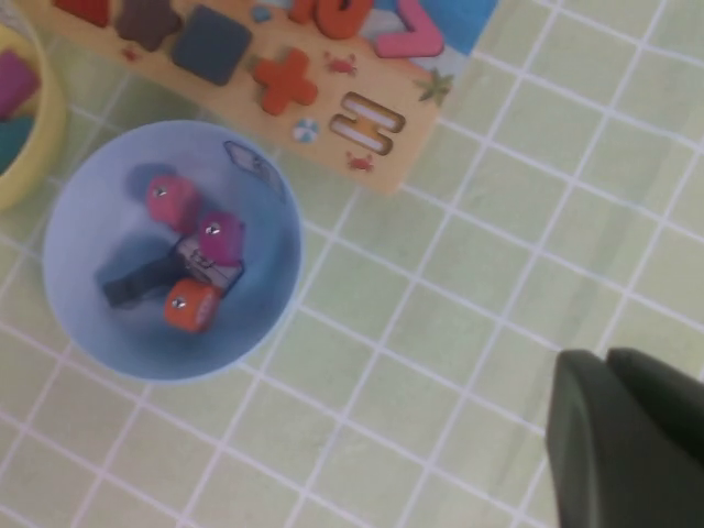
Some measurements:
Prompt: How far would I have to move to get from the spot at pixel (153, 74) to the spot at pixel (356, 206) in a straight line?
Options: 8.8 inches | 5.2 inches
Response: 5.2 inches

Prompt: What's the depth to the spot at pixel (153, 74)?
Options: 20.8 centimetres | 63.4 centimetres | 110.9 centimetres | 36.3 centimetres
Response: 36.3 centimetres

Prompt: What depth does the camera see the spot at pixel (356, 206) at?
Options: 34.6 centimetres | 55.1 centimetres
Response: 34.6 centimetres

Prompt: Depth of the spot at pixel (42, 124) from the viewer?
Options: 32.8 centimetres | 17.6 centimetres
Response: 32.8 centimetres

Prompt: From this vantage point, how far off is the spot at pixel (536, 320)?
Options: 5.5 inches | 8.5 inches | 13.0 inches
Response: 13.0 inches

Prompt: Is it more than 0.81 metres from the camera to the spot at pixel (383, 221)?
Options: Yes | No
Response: No

